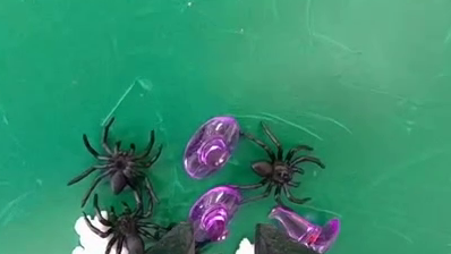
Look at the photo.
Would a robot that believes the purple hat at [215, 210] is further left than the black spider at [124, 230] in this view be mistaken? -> Yes
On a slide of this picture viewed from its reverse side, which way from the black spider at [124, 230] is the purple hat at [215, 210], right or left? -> Left
